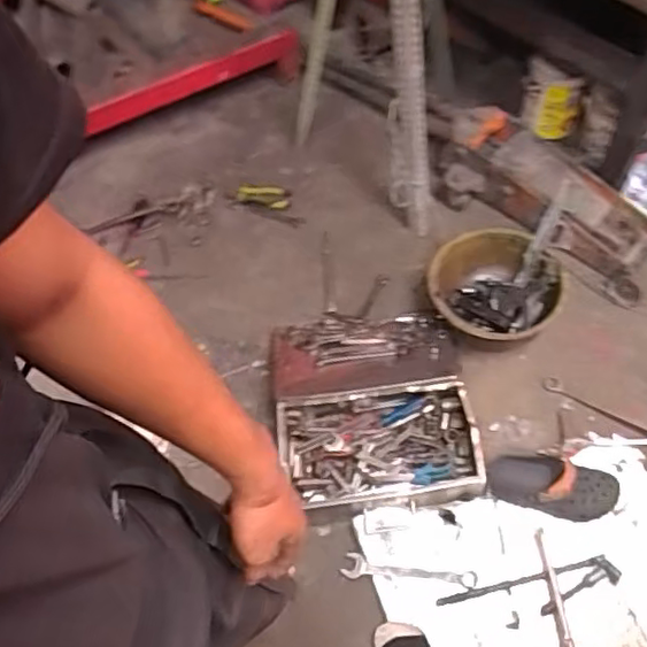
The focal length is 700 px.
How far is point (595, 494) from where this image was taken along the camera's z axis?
53.45 inches

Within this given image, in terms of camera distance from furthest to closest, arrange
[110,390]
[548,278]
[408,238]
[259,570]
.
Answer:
[408,238], [548,278], [259,570], [110,390]

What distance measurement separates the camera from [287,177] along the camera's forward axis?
6.636 feet

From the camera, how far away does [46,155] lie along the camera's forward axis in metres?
0.301

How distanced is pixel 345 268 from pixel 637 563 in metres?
1.023

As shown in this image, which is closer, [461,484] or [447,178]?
[461,484]

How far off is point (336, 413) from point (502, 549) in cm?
45.9

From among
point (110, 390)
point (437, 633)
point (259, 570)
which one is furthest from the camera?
point (437, 633)

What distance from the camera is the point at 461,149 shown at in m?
1.873

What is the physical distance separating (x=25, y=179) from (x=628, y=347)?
157.7cm

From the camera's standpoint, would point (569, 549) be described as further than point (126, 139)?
No

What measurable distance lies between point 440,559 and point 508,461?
0.244m

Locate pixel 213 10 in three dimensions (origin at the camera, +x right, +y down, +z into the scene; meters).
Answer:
(-0.342, -0.999, 2.400)

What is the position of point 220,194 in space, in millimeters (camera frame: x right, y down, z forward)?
(-269, -341, 1963)

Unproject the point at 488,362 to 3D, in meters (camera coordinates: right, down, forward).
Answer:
(0.394, 0.093, 1.631)

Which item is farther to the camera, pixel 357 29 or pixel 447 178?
pixel 357 29

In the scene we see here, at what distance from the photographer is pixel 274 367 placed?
1620 millimetres

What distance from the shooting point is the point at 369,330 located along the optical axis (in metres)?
1.628

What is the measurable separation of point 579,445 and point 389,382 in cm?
43.3

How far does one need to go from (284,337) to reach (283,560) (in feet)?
3.347

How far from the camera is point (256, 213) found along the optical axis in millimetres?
1933

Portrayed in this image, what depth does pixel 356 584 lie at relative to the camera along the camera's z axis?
1.359 m

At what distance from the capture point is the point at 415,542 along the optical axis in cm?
137.2
